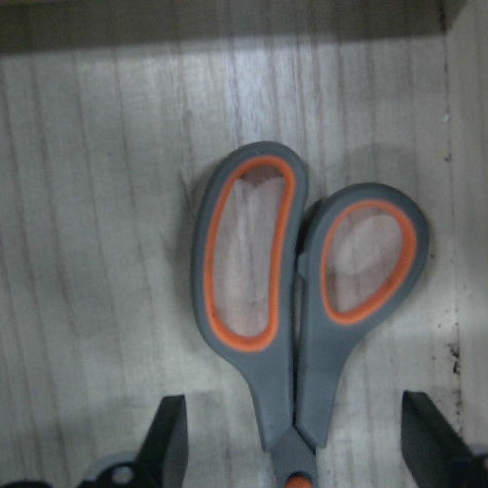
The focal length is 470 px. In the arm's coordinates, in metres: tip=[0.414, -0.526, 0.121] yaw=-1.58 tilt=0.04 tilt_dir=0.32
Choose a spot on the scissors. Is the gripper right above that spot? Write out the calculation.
Scissors: at (292, 391)
Spot straight below the gripper: (291, 413)
Offset right in the picture ≈ 0.000 m
Offset up in the picture ≈ 0.007 m
Picture right, in the arm's axes = (cos(yaw), sin(yaw)) = (cos(-1.58), sin(-1.58)) = (-0.009, -1.000)
Picture up, in the arm's axes = (-sin(yaw), cos(yaw)) = (1.000, -0.009)
Move = offset right · picture right + offset up · picture up = 0.000 · (-0.009, -1.000) + 0.007 · (1.000, -0.009) = (0.007, 0.000) m
Target = tip + move = (0.414, -0.526) + (0.007, 0.000) = (0.421, -0.526) m
Distance to move = √(0.007² + 0.000²) = 0.007 m
Lined up (within 0.02 m)? 0.007 < 0.02, so yes
